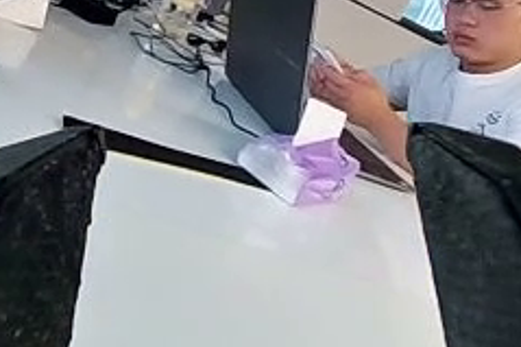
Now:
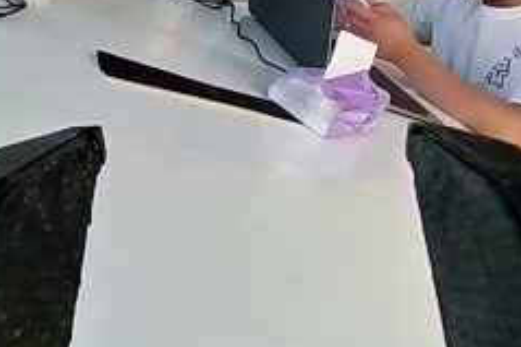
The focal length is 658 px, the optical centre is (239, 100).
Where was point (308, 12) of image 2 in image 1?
[281, 78]
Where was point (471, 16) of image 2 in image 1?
[446, 81]
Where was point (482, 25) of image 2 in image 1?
[457, 90]
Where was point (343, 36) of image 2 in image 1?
[312, 103]
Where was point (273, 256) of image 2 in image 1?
[229, 331]
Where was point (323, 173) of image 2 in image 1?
[289, 243]
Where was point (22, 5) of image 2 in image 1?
out of view
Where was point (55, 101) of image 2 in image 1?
hidden
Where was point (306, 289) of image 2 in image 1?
out of view
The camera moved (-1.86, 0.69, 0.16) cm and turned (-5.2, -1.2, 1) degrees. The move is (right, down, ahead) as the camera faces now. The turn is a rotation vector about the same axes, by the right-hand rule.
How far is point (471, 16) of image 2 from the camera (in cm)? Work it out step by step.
In image 1: (446, 81)
Lens distortion: small
Corrected for the turn = (446, 81) rotated by (5.2, 1.2, -1) degrees = (462, 17)
Parallax in x = 462 - 471 = -9 px, too small to triangulate
Depth: about 135.8 cm
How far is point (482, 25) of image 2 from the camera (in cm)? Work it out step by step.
In image 1: (457, 90)
Lens distortion: small
Corrected for the turn = (457, 90) rotated by (5.2, 1.2, -1) degrees = (473, 26)
Parallax in x = 473 - 482 = -9 px, too small to triangulate
Depth: about 133.1 cm
